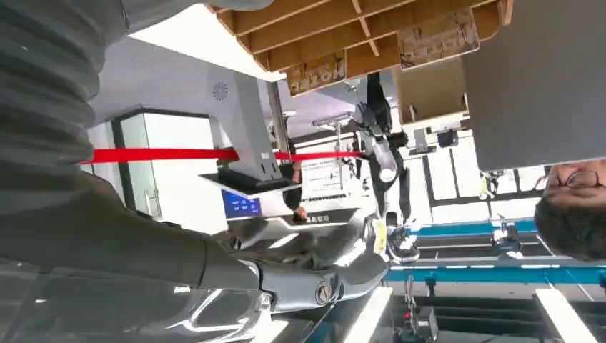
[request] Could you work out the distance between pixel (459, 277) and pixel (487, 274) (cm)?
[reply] 34.2 centimetres
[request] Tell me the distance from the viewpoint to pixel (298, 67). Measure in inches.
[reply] 11.4 inches
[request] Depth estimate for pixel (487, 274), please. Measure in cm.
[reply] 403.4 centimetres
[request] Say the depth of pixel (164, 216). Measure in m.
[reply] 3.187 metres
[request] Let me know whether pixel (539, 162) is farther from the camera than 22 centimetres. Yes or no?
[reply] yes
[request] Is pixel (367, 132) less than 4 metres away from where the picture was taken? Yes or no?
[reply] yes
